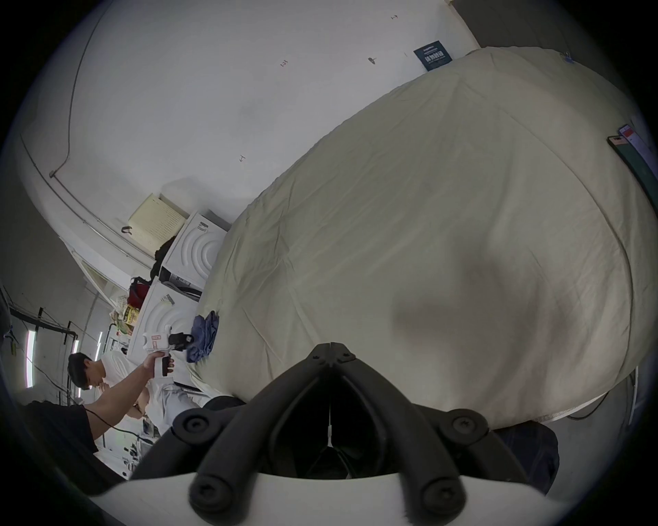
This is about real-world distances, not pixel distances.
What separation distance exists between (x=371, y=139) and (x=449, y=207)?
0.367m

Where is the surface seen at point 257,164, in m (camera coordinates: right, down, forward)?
(-0.478, -0.653, 1.132)

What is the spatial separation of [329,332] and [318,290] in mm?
76

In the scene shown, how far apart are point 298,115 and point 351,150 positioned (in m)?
0.655

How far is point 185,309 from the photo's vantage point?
1.021 metres

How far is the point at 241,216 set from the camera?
126.8cm

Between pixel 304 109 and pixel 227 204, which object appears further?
pixel 227 204

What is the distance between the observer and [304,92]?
76.3 centimetres

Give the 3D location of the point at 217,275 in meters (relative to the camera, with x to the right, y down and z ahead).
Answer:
(-0.572, 0.061, 0.895)

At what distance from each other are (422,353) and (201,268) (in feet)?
4.750

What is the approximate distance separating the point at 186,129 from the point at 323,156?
1.068m

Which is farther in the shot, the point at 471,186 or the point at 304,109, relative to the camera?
the point at 304,109

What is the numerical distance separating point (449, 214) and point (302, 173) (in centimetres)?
64.9

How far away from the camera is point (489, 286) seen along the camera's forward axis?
13.9cm

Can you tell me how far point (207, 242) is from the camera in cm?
130.7

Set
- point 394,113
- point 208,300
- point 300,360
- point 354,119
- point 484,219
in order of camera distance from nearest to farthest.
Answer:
1. point 484,219
2. point 300,360
3. point 394,113
4. point 354,119
5. point 208,300

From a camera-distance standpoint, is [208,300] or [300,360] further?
[208,300]

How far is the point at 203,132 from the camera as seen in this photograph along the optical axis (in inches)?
35.71

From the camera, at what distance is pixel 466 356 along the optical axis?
12.8 cm

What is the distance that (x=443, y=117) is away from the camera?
0.285m

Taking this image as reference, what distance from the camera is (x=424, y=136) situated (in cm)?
30.1

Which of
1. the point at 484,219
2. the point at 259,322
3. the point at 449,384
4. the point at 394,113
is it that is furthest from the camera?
the point at 394,113

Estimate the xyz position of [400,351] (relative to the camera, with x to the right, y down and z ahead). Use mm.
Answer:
(71, 88, 173)
